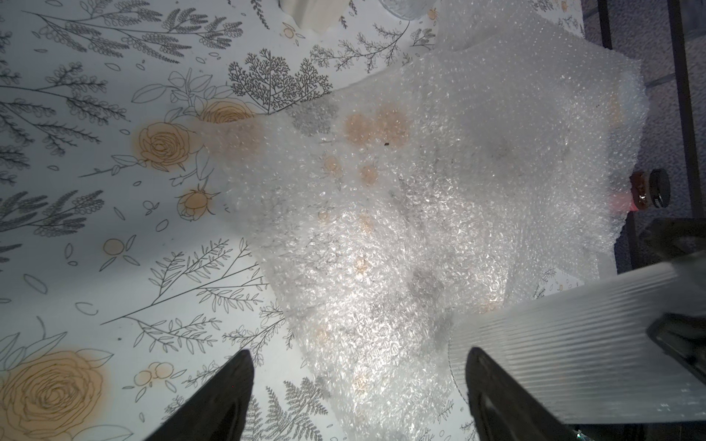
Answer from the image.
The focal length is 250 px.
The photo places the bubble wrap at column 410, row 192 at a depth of twenty-five centimetres.
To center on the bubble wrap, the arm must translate right.
